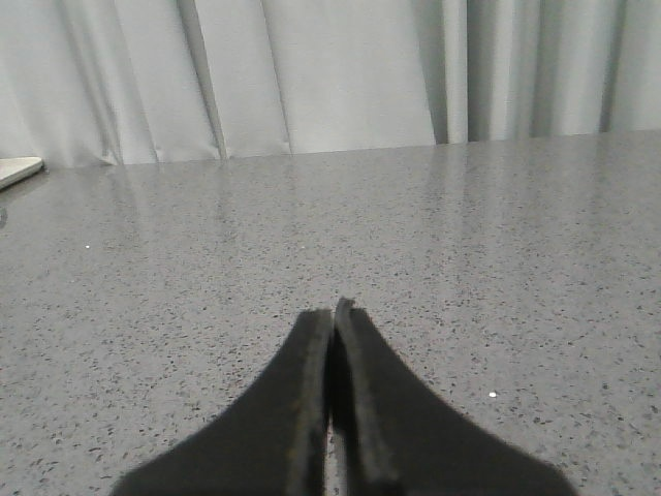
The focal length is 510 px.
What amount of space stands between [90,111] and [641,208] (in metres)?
0.638

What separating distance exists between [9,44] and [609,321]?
718mm

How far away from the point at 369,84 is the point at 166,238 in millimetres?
342

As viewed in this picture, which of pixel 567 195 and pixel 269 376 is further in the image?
pixel 567 195

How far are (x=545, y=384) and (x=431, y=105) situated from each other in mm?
494

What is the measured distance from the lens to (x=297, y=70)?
2.154ft

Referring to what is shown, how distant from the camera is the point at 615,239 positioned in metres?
0.367

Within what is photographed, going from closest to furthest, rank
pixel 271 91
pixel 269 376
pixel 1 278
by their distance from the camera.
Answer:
1. pixel 269 376
2. pixel 1 278
3. pixel 271 91

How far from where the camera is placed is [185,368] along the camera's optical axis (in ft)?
0.864

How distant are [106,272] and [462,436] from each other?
36.2 centimetres

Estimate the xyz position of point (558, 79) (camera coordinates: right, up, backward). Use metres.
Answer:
(0.297, 0.191, -0.669)

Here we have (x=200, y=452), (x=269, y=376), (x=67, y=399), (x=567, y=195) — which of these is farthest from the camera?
(x=567, y=195)

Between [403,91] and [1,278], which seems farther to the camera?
[403,91]

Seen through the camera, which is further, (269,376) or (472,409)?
(472,409)

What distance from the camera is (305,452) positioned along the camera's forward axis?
0.064 meters

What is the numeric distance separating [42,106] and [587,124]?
0.714 m

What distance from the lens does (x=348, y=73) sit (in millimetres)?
646

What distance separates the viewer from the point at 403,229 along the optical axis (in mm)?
412

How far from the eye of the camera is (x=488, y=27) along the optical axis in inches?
25.58

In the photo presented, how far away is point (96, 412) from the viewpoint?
237mm

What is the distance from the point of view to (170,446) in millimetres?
214

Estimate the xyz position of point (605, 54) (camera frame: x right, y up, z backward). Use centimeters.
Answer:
(34.9, 21.7, -64.9)

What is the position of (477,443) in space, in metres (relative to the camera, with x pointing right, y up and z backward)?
(0.019, -0.028, -0.065)
